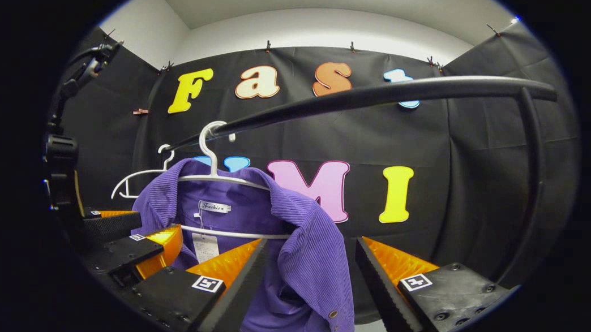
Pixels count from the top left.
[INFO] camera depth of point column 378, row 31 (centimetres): 98
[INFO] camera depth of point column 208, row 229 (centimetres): 26
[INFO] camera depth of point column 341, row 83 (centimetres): 80
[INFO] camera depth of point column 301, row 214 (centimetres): 24
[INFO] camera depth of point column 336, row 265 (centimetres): 26
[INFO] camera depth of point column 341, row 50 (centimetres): 83
